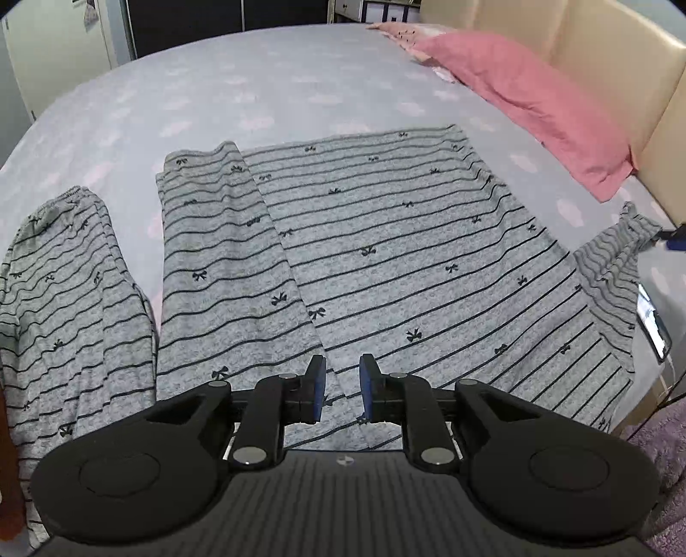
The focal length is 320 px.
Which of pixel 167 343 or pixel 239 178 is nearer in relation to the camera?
pixel 167 343

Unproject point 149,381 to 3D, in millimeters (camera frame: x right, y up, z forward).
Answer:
(-186, -90, 261)

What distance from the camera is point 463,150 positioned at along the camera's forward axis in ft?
1.662

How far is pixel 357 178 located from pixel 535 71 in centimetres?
70.0

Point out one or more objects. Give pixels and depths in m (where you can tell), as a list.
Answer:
- phone [654,325]
- beige headboard [622,64]
- purple rug [660,437]
- spotted bedsheet [257,85]: 0.610 m
- pink pillow [523,97]: 0.621 m
- sleeve [65,300]

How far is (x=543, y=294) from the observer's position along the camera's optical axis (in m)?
0.350

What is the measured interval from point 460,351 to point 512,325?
0.077 metres

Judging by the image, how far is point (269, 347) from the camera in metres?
0.296

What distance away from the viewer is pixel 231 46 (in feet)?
2.698

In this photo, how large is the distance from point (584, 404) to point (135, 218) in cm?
61.7

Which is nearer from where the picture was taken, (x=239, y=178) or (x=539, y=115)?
(x=239, y=178)

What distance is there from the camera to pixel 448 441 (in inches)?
2.57

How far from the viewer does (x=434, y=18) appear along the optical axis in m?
1.071

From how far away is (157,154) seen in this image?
1.485 ft

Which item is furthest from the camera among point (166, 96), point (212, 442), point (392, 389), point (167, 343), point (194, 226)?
point (166, 96)

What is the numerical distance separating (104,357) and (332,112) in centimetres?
54.1

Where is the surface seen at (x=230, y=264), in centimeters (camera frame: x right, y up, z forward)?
(-12.3, 2.6, 33.6)

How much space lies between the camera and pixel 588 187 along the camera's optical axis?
0.513 meters
